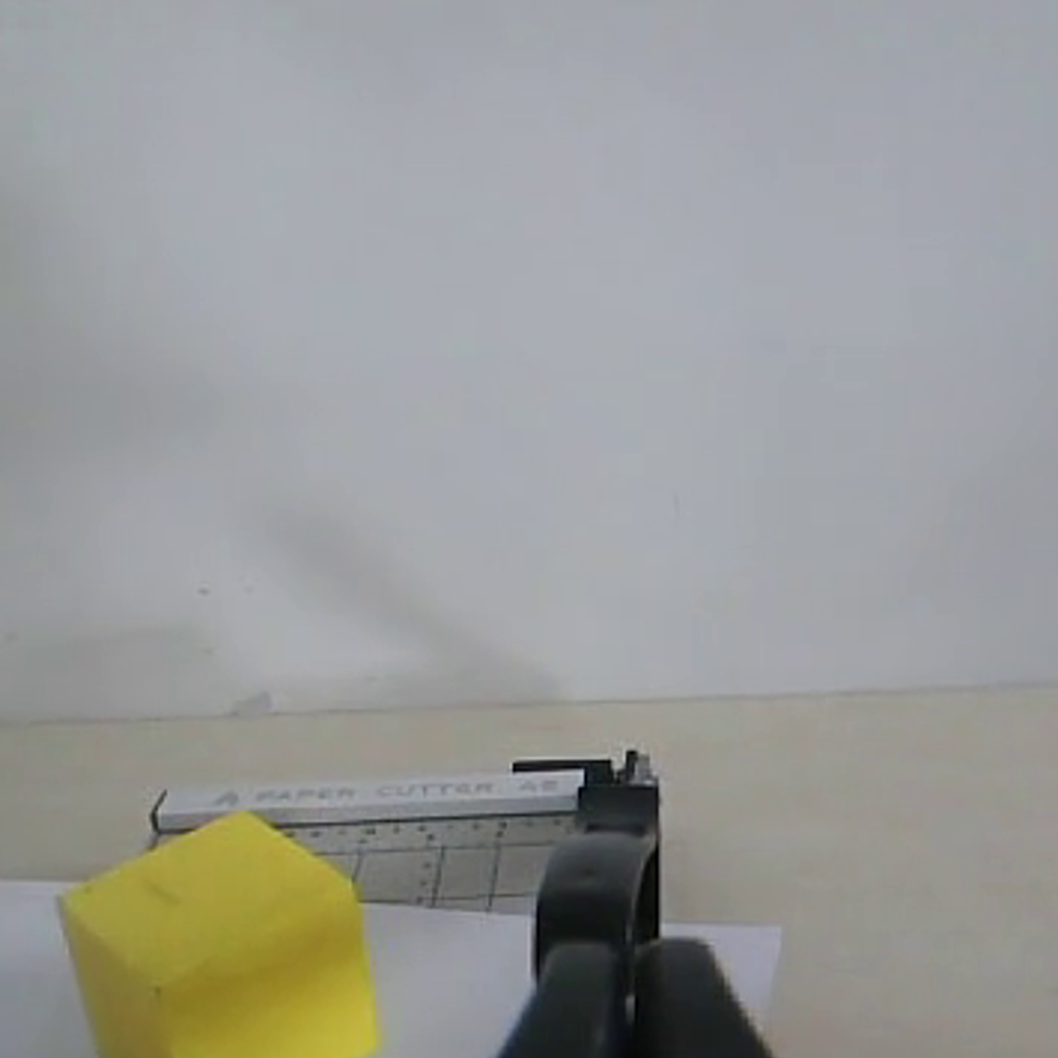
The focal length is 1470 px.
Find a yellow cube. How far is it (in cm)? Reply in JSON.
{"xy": [216, 952], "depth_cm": 40.0}
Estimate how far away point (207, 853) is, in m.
0.44
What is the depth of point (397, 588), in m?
0.70
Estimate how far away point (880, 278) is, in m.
0.62
